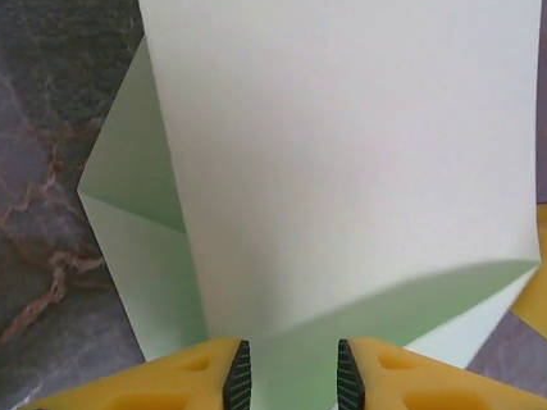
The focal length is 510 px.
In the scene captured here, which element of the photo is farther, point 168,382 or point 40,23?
point 40,23

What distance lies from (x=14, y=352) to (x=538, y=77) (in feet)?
0.811

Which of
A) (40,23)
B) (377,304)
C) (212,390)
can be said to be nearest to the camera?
(212,390)

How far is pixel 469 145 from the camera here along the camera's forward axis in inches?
4.60

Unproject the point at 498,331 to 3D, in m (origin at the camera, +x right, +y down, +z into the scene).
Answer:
(0.104, 0.058, 0.232)

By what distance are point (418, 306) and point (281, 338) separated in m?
0.037

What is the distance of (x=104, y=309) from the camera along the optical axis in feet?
0.355

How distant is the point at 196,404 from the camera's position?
0.068 m

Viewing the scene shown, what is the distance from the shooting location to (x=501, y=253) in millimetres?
131

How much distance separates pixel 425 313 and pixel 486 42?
0.065 metres

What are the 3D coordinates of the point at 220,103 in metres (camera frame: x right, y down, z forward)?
(-0.009, -0.018, 0.088)

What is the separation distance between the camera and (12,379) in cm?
9.8

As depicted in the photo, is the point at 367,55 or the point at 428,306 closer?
the point at 367,55

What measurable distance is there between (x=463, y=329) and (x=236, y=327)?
62 mm

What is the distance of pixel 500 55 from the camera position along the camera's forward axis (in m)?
0.114

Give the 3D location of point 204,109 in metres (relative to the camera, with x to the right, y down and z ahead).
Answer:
(-0.012, -0.017, 0.088)

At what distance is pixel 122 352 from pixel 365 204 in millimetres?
62

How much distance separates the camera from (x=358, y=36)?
0.096 meters

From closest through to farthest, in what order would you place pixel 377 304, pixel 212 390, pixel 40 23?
1. pixel 212 390
2. pixel 40 23
3. pixel 377 304

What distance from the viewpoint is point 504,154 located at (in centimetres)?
12.3

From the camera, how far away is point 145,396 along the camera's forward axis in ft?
0.240

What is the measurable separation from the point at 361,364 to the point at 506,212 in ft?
0.236

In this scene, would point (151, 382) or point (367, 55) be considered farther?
point (367, 55)
